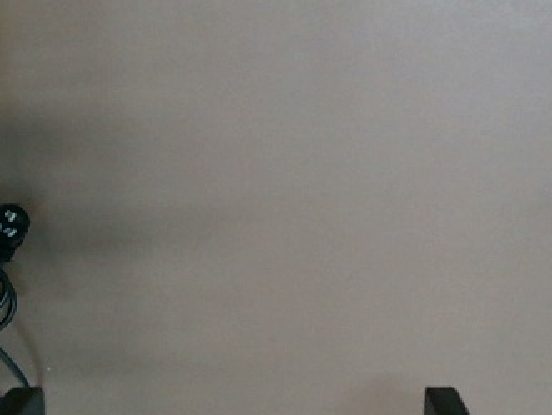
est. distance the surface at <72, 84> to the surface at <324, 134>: 23.0 cm.
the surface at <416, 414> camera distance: 69.9 cm.
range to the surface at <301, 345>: 65.0 cm.
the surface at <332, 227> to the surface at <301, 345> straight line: 12.7 cm.
